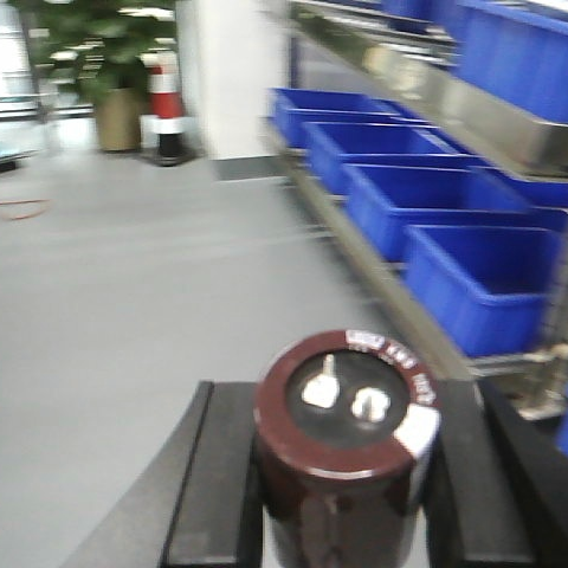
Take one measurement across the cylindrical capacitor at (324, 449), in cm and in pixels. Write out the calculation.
True span ~ 2.8 cm
Edges: (258, 449), (430, 449)
Span in pixels = 430 - 258 = 172 px
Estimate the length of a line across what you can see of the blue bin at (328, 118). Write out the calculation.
True span ~ 48.7 cm
Edges: (273, 118), (393, 118)
Span in pixels = 393 - 273 = 120 px
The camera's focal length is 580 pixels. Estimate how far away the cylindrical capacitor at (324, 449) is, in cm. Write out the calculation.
Depth = focal length * true span / span in pixels = 580 * 2.8 / 172 = 9.4 cm
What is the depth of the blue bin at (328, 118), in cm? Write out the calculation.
Depth = focal length * true span / span in pixels = 580 * 48.7 / 120 = 235.4 cm
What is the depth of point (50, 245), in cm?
225.5
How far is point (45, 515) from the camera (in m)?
1.292
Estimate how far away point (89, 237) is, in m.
2.325
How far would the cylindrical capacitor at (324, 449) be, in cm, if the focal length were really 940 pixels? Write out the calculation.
Depth = focal length * true span / span in pixels = 940 * 2.8 / 172 = 15.3 cm
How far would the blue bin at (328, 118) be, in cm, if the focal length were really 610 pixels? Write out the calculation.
Depth = focal length * true span / span in pixels = 610 * 48.7 / 120 = 247.6 cm
